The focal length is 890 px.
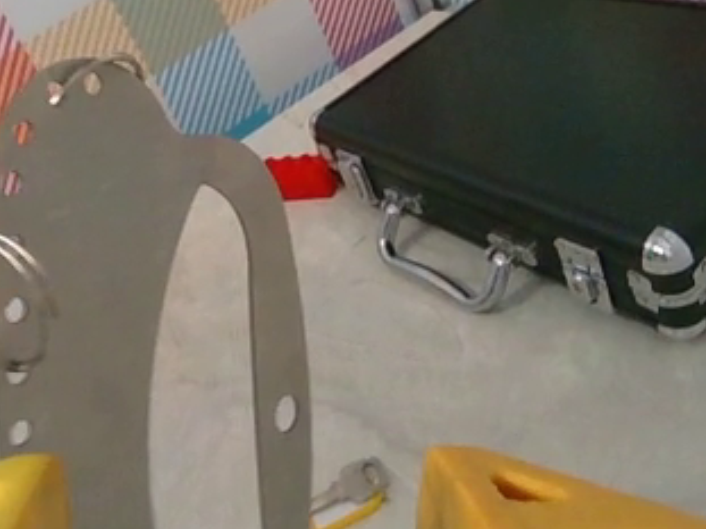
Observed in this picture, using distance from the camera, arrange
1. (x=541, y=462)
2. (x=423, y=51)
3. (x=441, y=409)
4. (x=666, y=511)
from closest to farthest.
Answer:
(x=666, y=511), (x=541, y=462), (x=441, y=409), (x=423, y=51)

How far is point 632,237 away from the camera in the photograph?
0.435 metres

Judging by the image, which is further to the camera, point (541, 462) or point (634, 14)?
point (634, 14)

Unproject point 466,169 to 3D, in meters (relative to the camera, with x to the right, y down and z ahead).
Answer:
(0.063, -0.055, 0.520)

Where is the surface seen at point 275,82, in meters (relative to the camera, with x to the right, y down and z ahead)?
(-0.075, -0.177, 0.858)

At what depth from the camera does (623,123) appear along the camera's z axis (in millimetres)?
500

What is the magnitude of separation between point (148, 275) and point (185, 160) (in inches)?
0.89

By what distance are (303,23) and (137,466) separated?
74.7 cm

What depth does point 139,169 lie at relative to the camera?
155 mm

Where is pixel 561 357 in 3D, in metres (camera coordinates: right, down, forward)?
(0.104, 0.046, 0.480)

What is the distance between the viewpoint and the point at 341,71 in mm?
897

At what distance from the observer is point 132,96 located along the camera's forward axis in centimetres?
15.2

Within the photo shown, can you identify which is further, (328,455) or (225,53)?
(225,53)

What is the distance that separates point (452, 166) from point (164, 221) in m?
0.381

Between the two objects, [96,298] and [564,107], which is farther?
[564,107]

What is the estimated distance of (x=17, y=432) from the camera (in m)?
0.138

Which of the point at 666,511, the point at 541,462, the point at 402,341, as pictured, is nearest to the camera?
the point at 666,511

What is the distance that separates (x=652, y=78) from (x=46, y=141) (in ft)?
1.472

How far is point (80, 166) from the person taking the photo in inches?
5.71

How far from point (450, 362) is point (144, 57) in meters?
0.428

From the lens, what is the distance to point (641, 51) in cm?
54.6

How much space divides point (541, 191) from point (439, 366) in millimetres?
109

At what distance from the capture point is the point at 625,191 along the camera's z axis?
45.7 cm
